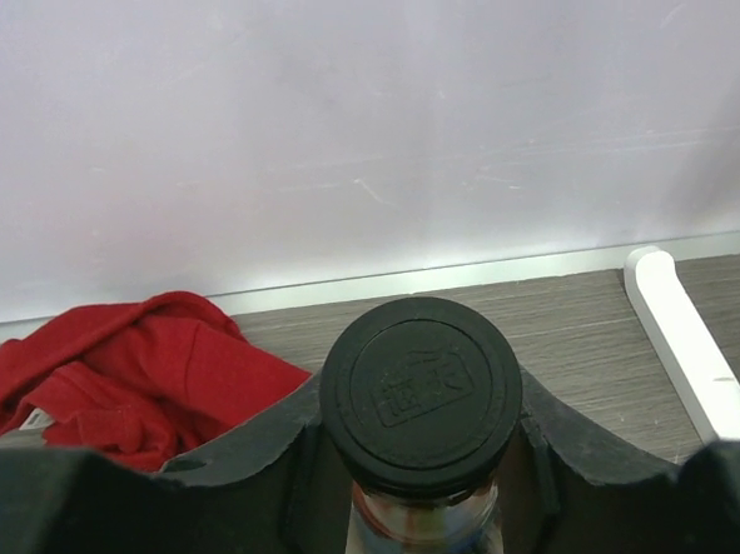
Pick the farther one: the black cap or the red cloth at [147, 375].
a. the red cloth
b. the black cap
a.

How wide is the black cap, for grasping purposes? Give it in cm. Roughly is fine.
3 cm.

